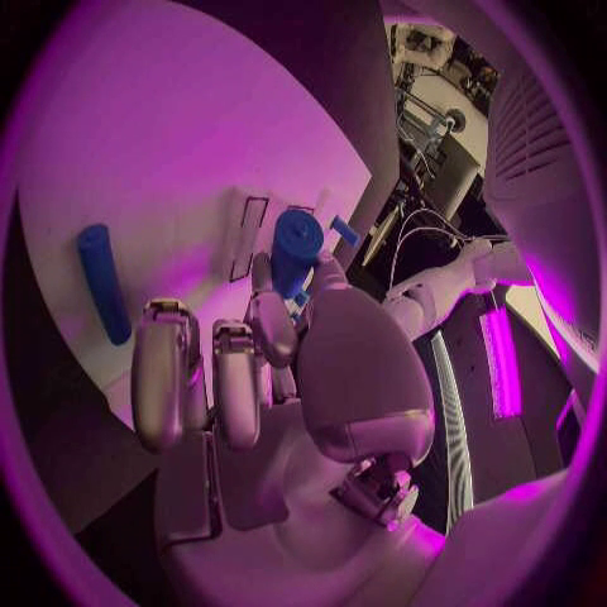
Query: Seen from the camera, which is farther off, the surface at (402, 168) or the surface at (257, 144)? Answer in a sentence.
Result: When the surface at (402, 168) and the surface at (257, 144) are compared by camera distance, the farther is the surface at (402, 168).
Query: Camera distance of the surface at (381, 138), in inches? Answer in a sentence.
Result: As far as I can tell, the surface at (381, 138) is 8.2 in from the camera.
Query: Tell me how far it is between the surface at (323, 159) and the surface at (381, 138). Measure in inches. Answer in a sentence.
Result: The surface at (381, 138) lies at a distance from the surface at (323, 159) of about 6.6 in.
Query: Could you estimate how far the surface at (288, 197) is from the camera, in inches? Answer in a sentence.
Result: In this image, the depth of the surface at (288, 197) is roughly 5.4 in.
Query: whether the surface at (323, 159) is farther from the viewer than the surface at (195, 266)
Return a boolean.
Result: True
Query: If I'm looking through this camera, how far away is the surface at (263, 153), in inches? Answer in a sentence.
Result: The surface at (263, 153) has a depth from the camera of 3.6 in.
